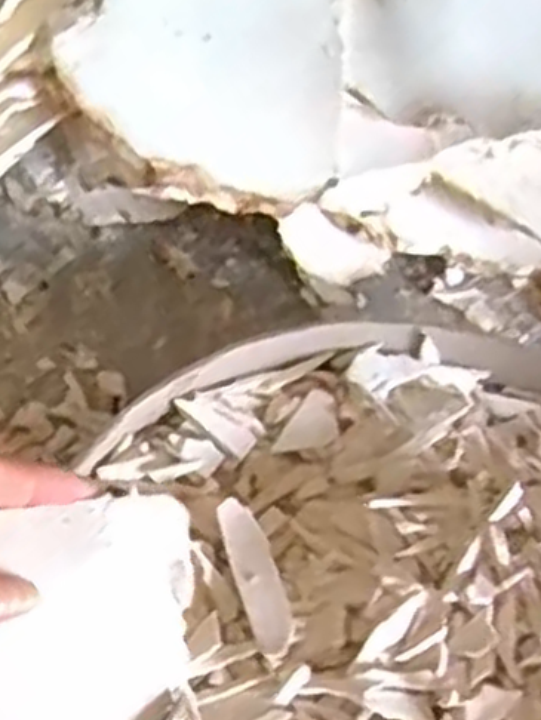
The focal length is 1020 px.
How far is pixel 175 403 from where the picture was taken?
0.411 metres

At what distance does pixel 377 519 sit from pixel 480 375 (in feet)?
0.329

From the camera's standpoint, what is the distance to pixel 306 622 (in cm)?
36.3

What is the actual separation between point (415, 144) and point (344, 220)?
1.87 inches

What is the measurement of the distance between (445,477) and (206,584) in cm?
10.5

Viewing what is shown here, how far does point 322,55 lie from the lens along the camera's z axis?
442 millimetres

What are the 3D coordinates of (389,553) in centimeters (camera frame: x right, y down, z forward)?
(4.4, 7.2, 37.7)

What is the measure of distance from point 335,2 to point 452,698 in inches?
11.42

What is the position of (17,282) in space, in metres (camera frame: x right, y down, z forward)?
(-0.117, -0.036, 0.465)

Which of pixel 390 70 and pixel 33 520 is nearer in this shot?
pixel 33 520

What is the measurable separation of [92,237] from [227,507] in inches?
6.75

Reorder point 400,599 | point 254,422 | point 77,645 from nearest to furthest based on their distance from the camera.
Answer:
point 77,645 < point 400,599 < point 254,422

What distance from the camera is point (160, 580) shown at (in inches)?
12.18

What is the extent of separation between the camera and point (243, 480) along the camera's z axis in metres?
0.415

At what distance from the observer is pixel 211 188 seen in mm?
423

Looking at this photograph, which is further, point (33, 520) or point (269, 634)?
point (269, 634)

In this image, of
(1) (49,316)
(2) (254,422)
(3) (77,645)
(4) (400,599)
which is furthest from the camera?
(1) (49,316)

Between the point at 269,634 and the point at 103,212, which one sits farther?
the point at 103,212

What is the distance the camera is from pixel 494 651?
356 millimetres

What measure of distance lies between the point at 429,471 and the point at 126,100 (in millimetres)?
193

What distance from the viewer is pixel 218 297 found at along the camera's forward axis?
18.97 inches

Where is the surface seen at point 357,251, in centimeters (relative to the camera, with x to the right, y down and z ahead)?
(3.9, -4.9, 48.1)

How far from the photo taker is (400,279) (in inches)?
19.83
